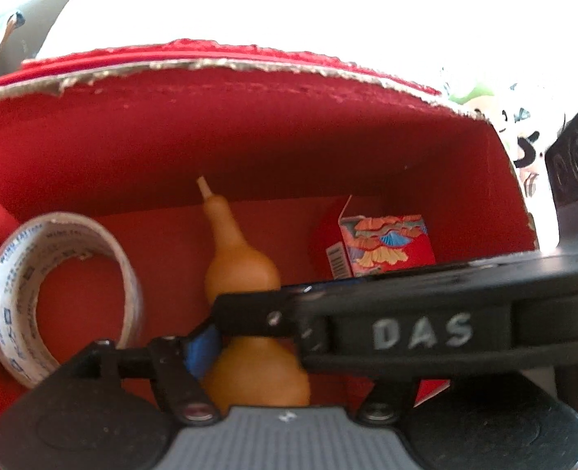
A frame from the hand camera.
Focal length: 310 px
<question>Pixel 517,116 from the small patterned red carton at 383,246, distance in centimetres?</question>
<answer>30.0</answer>
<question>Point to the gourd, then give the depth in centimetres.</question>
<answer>240,258, 14.2 cm</answer>
